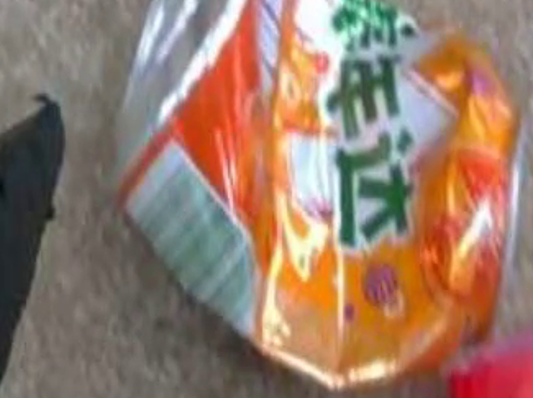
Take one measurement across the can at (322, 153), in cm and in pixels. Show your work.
True span ≈ 9.2 cm
Endpoints: (218, 313), (411, 19)
Apparent span = √((411 − 218)² + (313 − 19)²) = 352 px
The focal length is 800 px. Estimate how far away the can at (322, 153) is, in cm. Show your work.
Depth = focal length × true span ÷ apparent span = 800 × 9.2 ÷ 352 = 20.9 cm
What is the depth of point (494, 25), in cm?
29.6
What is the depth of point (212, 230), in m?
0.181
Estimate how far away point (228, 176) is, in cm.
18.1
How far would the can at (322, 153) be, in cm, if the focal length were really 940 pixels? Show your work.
Depth = focal length × true span ÷ apparent span = 940 × 9.2 ÷ 352 = 24.6 cm
